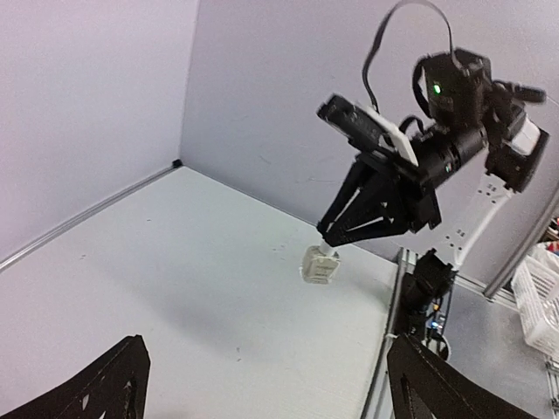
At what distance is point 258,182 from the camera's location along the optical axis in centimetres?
86.3

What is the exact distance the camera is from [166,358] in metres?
0.408

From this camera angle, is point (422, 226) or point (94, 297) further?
point (94, 297)

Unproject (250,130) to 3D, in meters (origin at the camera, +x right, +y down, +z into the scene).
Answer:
(-0.060, -0.203, 0.803)

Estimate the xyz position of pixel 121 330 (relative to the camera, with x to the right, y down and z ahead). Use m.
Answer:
(-0.251, 0.212, 0.425)

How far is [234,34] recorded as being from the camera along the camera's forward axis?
2.294 ft

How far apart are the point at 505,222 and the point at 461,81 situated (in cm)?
61.0

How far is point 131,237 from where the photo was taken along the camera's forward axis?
612mm

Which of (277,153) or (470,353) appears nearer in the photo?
(470,353)

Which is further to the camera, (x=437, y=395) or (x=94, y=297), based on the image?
(x=94, y=297)

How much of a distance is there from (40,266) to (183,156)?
1.923ft

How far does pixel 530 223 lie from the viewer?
563 mm

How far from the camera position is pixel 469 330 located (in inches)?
22.02

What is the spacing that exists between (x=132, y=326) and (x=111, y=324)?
38 millimetres

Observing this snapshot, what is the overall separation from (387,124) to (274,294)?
43.5cm

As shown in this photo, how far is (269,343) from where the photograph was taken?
0.476 m

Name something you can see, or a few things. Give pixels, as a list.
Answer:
- white basket (543, 298)

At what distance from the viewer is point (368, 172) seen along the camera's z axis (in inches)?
10.65
